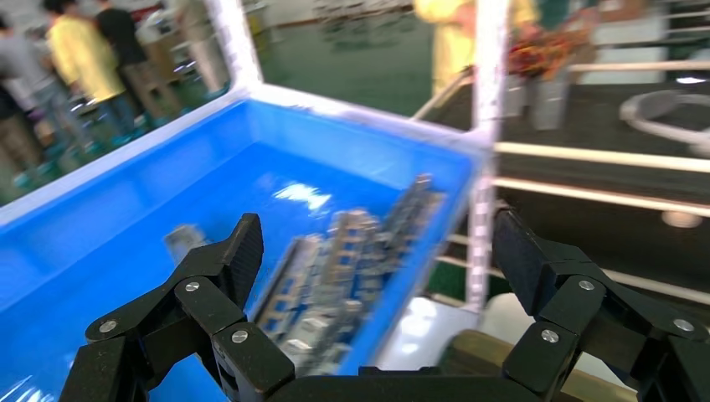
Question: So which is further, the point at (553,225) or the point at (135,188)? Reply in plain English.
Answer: The point at (553,225), by depth.

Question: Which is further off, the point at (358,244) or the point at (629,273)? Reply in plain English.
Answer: The point at (629,273).

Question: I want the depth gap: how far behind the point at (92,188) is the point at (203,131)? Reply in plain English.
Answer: The point at (203,131) is 9.7 cm farther back.

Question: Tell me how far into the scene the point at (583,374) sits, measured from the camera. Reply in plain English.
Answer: Depth: 49.9 cm.

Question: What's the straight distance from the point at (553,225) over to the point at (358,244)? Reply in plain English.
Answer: They're about 111.9 cm apart.

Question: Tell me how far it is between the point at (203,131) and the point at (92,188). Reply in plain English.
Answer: Somewhere around 16.2 cm.

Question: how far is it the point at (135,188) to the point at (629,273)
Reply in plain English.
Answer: About 126.6 cm.

